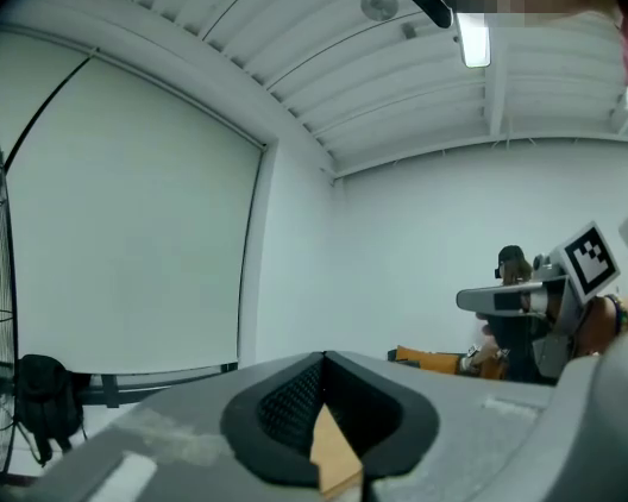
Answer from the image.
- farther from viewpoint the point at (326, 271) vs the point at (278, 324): The point at (326, 271)
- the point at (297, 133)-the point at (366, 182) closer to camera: The point at (297, 133)
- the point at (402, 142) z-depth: 1.71 meters
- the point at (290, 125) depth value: 1.59 meters
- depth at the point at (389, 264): 1.77 meters
